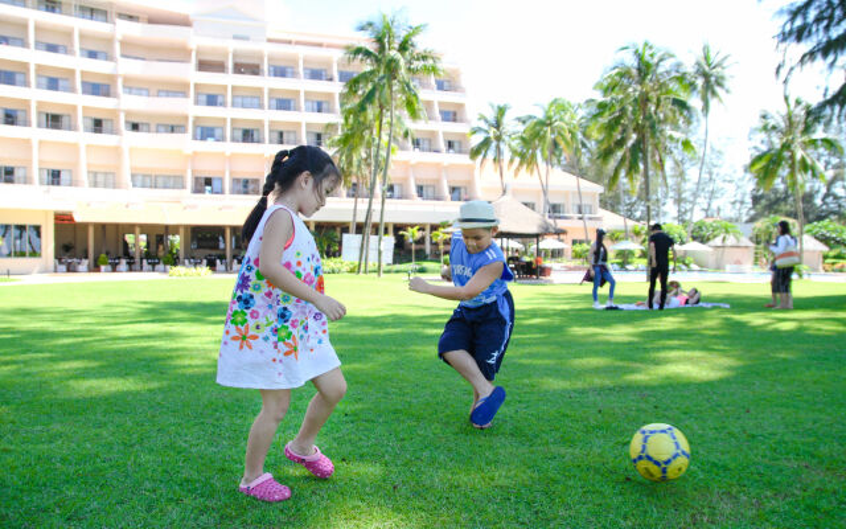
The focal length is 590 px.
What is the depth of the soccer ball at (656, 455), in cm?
302.1
